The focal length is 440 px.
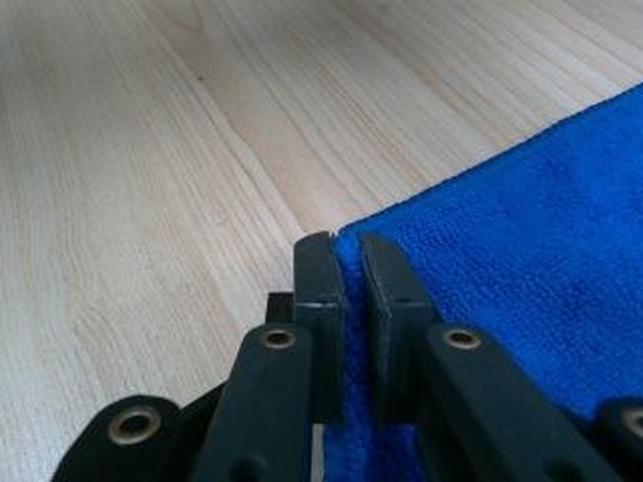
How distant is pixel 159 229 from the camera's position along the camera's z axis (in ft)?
0.42

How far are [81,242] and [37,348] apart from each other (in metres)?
0.03

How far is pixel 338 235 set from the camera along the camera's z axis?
4.48 inches

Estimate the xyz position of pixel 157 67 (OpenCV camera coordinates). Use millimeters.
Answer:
(-63, -67, 165)

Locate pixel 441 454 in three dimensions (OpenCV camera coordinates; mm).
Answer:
(17, 31, 65)

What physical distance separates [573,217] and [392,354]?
0.06m

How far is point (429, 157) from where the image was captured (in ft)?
0.46

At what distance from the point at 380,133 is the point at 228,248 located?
6.3 centimetres

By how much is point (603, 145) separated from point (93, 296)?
5.87 inches

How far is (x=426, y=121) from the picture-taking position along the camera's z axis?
147 mm

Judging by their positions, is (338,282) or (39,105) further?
(39,105)

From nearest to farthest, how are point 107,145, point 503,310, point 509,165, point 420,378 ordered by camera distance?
point 420,378 < point 503,310 < point 509,165 < point 107,145

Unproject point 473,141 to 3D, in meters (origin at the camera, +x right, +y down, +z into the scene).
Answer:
(0.049, -0.032, 0.142)

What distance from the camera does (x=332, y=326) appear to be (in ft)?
0.25

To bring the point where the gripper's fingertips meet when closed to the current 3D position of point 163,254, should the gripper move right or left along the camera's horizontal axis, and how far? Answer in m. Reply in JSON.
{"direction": "left", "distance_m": 0.050}

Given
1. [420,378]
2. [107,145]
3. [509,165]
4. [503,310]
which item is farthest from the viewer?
[107,145]

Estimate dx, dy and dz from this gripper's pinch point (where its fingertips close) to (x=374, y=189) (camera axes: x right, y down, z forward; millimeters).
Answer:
(12, -22, 22)

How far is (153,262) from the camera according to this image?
12.4 centimetres

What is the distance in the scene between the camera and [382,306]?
0.07m

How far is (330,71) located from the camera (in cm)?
16.1

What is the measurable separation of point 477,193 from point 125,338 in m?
0.10

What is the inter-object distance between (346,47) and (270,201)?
0.07 m

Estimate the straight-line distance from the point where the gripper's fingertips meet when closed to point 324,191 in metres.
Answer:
0.03

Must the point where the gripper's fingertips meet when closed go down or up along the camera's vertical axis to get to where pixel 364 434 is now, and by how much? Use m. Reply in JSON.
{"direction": "down", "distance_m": 0.029}

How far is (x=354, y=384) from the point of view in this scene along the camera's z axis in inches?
3.32

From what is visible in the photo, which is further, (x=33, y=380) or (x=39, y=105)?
(x=39, y=105)

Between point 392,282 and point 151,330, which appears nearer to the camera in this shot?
point 392,282
